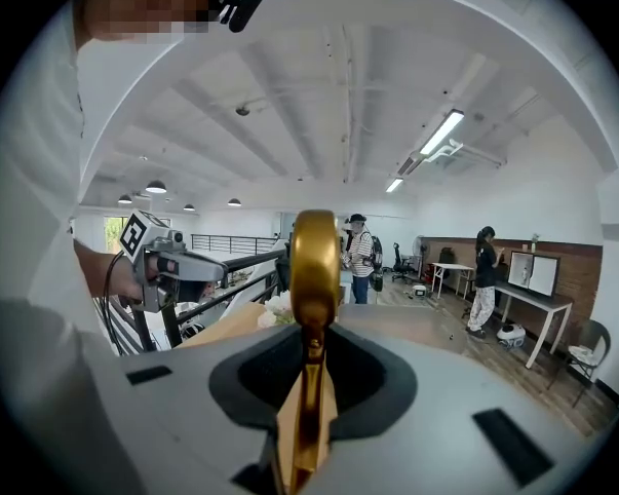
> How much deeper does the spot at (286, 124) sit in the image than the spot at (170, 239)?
2.50 m
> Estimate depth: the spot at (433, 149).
1.96 m
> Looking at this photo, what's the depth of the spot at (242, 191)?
5.94 m
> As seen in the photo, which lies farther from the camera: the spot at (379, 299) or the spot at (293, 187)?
the spot at (293, 187)
